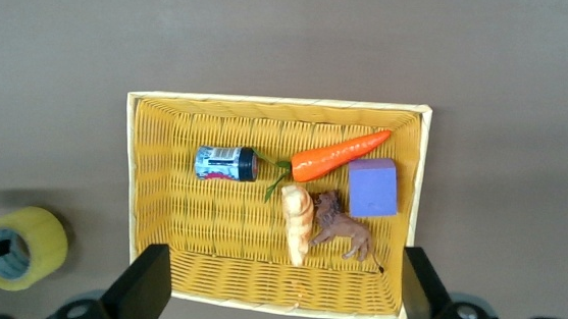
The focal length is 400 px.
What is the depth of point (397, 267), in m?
0.522
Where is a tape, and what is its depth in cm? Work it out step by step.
Pixel: (29, 244)
Edges: (28, 207), (28, 287)
Size in the image = 287 - 207 = 80 px
Physical size ≈ 11.7 cm
Depth = focal length * physical size / size in the image = 400 * 11.7 / 80 = 58.5 cm
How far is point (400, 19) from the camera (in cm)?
53.4
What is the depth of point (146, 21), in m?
0.570
